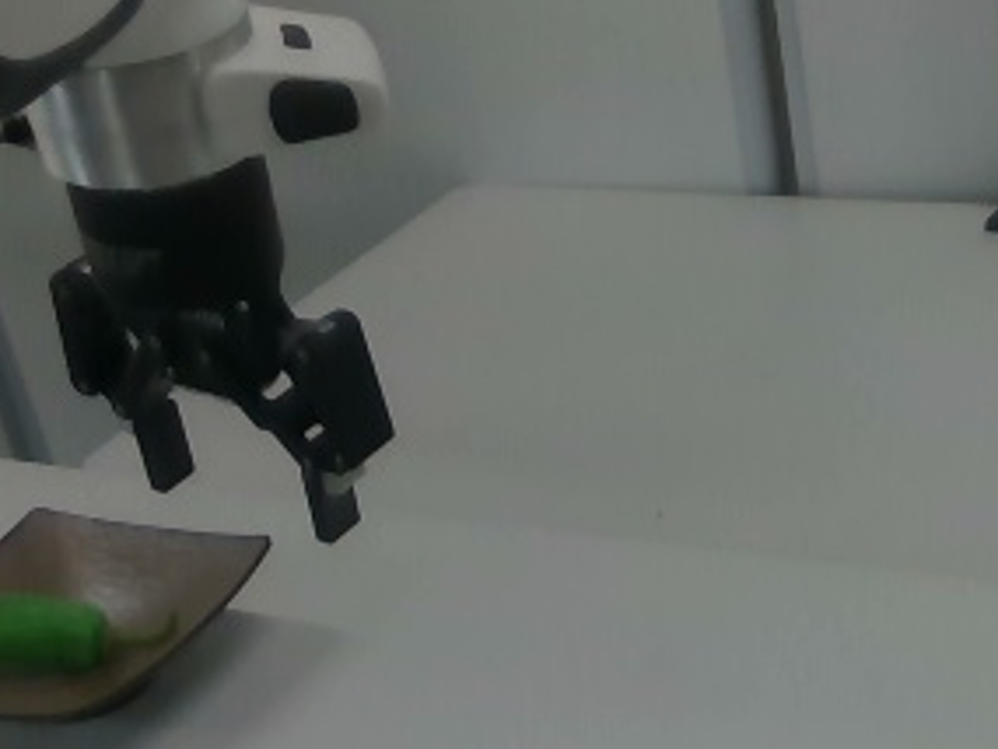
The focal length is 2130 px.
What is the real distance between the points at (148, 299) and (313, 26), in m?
0.122
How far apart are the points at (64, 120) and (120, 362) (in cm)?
16.6
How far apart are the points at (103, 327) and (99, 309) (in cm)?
1.2
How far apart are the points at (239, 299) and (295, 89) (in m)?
0.087
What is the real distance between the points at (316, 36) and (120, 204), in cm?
9.8
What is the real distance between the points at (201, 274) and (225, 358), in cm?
4.5
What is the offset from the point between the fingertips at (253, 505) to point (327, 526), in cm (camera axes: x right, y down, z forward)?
3.8, 1.1, -3.2
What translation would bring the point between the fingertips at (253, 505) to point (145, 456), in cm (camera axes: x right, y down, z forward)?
-4.7, -2.1, 0.0
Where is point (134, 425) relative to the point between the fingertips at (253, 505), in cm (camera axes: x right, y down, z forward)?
-4.9, -3.4, -0.9
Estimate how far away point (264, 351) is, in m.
0.840
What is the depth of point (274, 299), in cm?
83.9
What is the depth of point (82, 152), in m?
0.772
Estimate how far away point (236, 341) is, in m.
0.843
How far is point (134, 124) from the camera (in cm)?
76.3
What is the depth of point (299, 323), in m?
0.836
